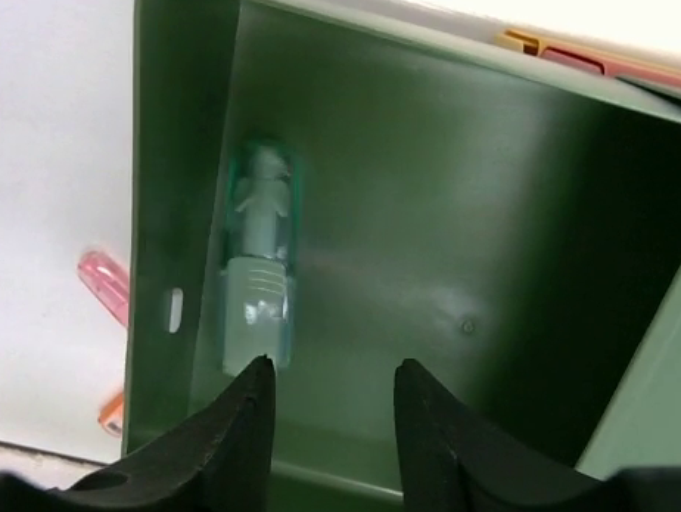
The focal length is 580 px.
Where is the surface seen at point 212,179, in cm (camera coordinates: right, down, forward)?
(-4.0, -2.4, 18.5)

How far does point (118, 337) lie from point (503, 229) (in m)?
0.294

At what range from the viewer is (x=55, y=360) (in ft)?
1.316

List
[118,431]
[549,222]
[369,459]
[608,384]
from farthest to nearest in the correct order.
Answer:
1. [118,431]
2. [369,459]
3. [549,222]
4. [608,384]

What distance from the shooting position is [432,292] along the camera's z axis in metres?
0.202

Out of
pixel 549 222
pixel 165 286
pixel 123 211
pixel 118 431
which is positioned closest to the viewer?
pixel 165 286

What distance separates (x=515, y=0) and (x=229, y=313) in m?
0.219

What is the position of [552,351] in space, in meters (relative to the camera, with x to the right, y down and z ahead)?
(0.072, 0.033, 0.194)

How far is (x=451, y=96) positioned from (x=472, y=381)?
0.104 meters

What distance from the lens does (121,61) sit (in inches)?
12.42

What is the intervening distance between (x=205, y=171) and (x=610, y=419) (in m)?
0.129

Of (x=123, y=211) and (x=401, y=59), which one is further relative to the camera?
(x=123, y=211)

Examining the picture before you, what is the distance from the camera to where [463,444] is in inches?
3.42

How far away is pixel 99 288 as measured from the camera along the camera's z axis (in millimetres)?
372

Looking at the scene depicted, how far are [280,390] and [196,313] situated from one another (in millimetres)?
47

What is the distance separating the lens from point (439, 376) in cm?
21.6

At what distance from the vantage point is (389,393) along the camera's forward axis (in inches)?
8.69

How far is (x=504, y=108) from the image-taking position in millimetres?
174

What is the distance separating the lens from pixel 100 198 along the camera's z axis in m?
0.349

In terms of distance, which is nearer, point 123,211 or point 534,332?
point 534,332

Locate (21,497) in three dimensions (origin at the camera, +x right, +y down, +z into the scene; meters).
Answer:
(-0.020, 0.015, 0.036)

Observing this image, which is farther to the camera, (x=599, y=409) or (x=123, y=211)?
(x=123, y=211)

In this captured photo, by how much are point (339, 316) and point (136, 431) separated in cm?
7.8
